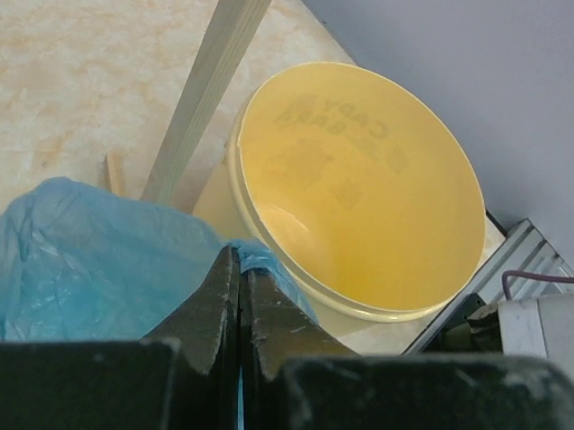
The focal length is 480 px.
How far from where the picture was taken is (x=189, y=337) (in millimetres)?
80

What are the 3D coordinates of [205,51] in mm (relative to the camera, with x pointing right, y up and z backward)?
(-42, 84, -241)

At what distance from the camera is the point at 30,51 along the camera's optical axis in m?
0.590

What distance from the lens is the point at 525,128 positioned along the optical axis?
30.88 inches

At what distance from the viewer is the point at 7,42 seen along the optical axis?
580 mm

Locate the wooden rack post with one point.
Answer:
(224, 50)

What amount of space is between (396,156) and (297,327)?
1.459 ft

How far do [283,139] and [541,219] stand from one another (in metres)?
0.532

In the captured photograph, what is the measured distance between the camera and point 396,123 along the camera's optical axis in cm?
48.9

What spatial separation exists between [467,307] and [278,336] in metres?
0.695

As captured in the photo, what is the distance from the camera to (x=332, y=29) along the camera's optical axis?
0.935m

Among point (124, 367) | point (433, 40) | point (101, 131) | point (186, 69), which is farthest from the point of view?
point (433, 40)

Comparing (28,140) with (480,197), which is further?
(28,140)

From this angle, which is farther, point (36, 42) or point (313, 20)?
point (313, 20)

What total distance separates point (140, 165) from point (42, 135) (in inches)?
4.79

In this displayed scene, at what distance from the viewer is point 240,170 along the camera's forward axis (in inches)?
13.76

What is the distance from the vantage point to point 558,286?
820 mm

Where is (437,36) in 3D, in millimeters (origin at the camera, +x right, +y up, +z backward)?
(246, 295, -803)
